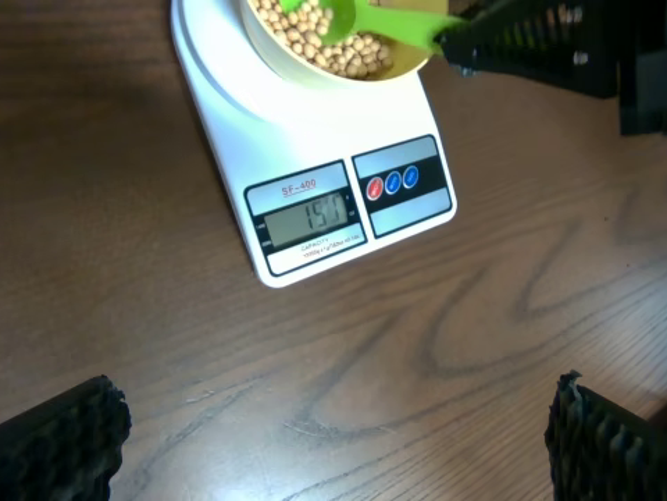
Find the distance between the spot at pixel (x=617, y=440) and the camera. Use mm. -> The camera is 76mm from the spot at pixel (x=617, y=440).
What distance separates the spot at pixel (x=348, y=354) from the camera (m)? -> It's about 0.30m away.
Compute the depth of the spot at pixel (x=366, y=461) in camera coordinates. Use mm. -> Looks like 293mm.
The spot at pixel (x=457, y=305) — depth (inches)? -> Estimated at 13in.
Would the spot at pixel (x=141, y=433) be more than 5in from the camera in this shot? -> yes
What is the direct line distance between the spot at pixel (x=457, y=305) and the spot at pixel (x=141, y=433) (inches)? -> Approximately 9in.
